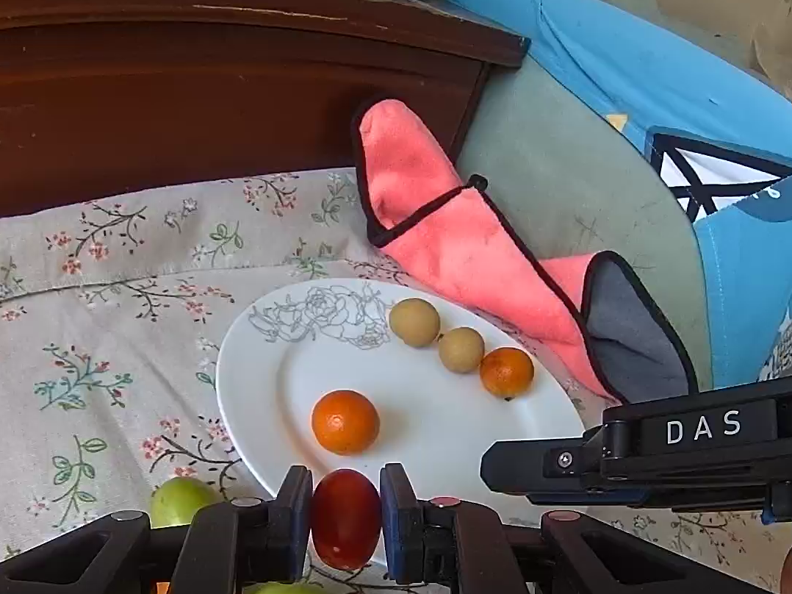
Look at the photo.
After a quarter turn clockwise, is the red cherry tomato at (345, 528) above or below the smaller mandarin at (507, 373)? above
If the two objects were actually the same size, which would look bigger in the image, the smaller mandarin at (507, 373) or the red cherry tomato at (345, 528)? the red cherry tomato
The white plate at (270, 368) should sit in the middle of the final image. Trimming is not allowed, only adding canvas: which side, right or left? left
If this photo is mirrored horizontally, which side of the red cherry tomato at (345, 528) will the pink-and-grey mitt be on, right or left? left
